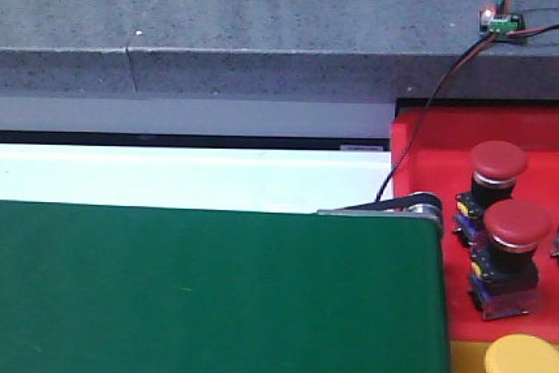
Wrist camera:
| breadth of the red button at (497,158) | 3.4 cm |
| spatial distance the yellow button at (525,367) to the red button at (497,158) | 16.9 cm |
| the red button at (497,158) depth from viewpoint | 42.3 cm |
